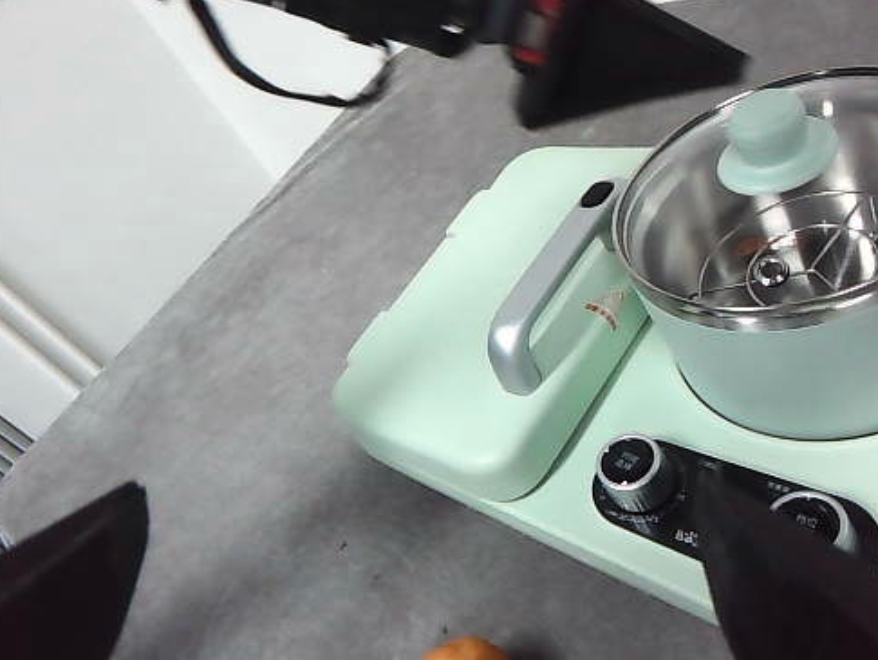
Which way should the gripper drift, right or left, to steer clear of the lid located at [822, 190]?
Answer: left
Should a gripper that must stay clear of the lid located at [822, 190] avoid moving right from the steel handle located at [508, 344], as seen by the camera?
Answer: yes
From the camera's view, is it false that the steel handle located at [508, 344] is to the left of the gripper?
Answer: yes
